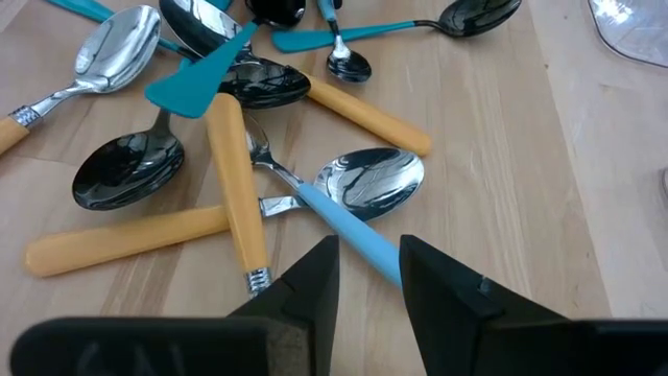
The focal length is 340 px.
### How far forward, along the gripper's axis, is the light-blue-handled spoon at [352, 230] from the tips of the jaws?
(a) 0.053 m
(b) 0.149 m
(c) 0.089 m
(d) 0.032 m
(a) 0.053 m

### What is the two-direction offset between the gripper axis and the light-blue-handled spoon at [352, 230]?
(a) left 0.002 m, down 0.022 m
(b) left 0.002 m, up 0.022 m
(a) left 0.002 m, down 0.022 m

